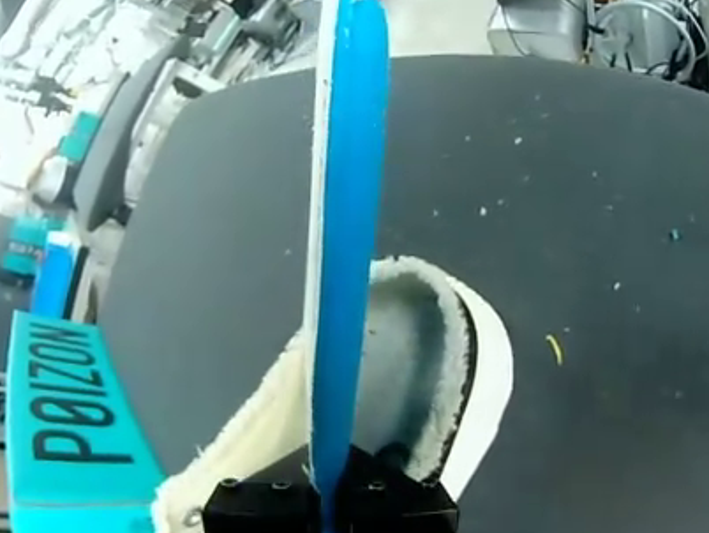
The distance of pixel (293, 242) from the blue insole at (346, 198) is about 0.189 m.
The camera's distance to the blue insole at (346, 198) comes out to 0.065 m.
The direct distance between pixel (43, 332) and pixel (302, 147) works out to 0.459 m.
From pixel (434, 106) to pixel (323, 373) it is 0.191 m.
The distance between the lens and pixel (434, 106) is 0.210 m.
